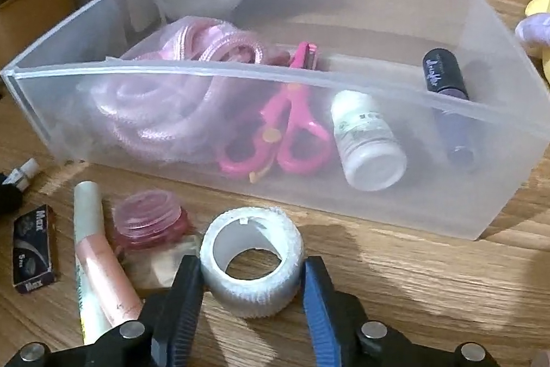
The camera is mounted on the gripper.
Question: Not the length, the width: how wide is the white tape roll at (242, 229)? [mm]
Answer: 35mm

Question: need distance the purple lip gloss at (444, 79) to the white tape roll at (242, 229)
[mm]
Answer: 149mm

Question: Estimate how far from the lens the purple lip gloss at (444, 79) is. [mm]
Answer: 169mm

